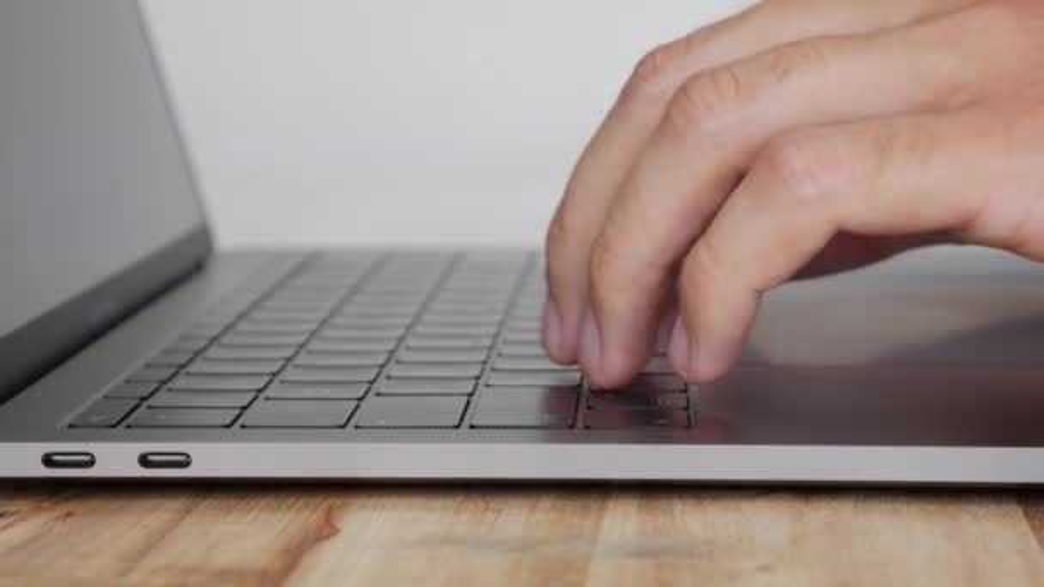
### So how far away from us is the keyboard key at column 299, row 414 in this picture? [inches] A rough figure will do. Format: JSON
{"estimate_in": 13}

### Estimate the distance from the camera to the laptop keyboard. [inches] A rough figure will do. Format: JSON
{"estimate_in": 15}

